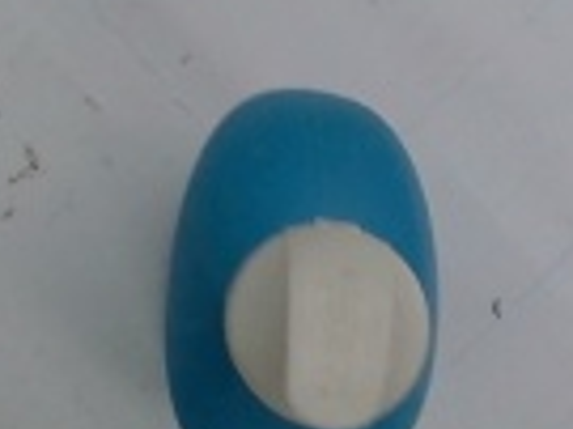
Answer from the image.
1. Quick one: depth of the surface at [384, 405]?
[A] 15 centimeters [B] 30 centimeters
[A]
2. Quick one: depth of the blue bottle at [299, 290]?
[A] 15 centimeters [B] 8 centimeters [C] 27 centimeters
[A]
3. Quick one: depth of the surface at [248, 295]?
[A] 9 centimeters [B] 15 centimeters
[B]
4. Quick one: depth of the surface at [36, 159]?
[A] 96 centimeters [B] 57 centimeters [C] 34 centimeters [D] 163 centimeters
[C]
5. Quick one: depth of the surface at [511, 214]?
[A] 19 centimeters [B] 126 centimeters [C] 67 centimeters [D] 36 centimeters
[D]
